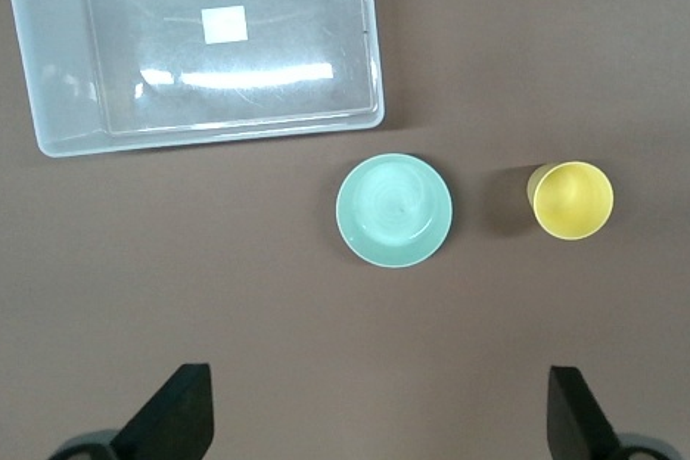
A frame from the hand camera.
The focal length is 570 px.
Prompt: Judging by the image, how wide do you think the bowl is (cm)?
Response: 12.5

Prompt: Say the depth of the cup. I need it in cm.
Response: 61.5

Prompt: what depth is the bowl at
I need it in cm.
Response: 62.9

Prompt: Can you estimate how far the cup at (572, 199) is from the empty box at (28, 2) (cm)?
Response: 56.1

